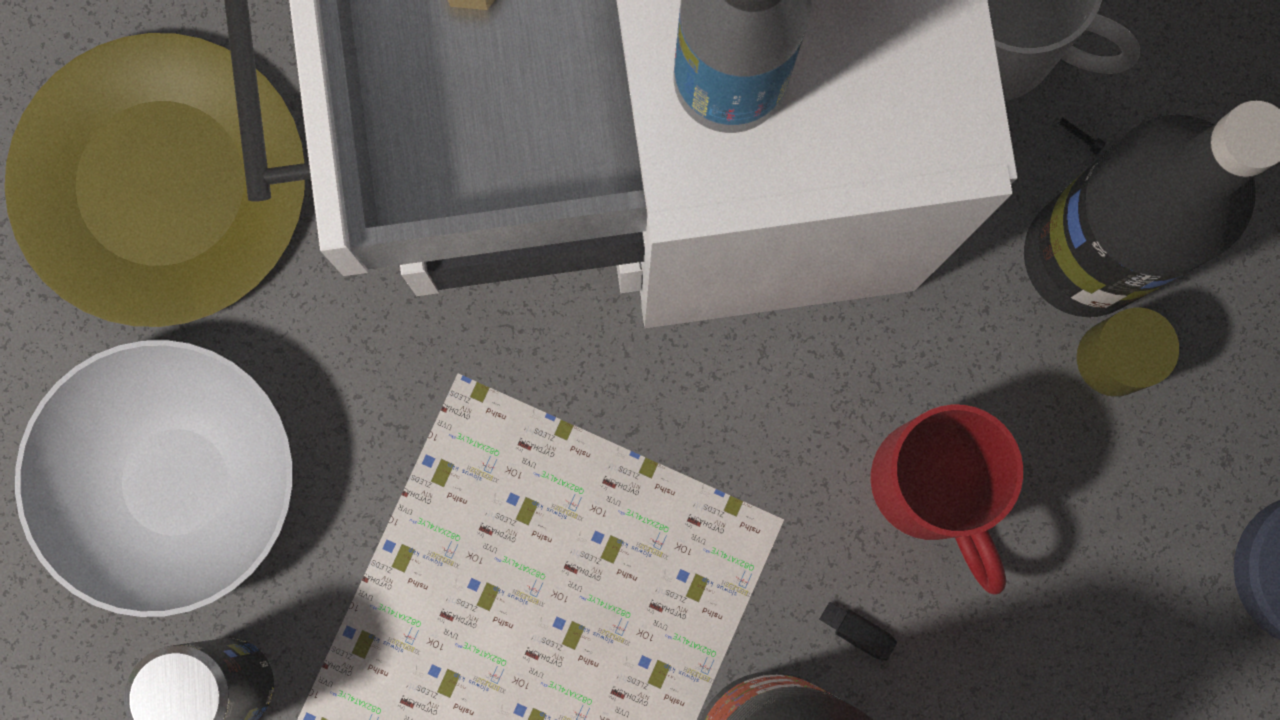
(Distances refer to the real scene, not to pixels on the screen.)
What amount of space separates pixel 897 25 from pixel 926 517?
0.352m

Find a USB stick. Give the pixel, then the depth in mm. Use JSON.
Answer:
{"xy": [859, 631], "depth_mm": 1078}

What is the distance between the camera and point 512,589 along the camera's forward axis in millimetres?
1088

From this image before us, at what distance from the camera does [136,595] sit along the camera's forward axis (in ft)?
3.454

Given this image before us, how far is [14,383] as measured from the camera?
1100mm

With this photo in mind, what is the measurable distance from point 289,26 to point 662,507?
0.366m

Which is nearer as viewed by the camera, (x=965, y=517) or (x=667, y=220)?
(x=667, y=220)

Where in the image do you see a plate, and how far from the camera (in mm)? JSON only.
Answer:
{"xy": [148, 182], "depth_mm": 1111}

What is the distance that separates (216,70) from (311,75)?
0.280 m

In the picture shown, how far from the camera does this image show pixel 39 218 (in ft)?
3.606

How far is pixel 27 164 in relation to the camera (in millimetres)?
1102

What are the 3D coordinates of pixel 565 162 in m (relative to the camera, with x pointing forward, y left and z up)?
(0.921, 0.037, 0.097)

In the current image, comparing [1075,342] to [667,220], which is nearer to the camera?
[667,220]

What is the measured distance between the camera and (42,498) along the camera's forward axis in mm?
1056

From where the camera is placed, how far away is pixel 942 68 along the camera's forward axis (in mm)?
840

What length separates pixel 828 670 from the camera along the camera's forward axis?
1.085 meters

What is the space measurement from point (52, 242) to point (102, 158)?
0.058m

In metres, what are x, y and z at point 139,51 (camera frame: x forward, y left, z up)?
(1.110, 0.297, 0.183)

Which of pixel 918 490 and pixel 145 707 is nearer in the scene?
pixel 145 707
